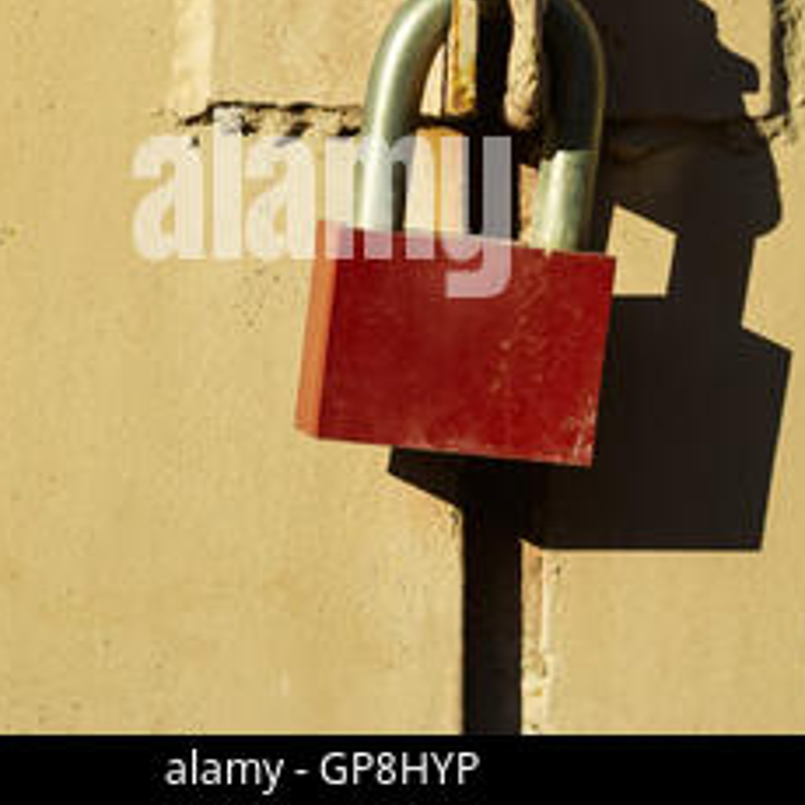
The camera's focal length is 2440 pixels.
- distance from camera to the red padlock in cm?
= 47.1
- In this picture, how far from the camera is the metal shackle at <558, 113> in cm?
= 48.2
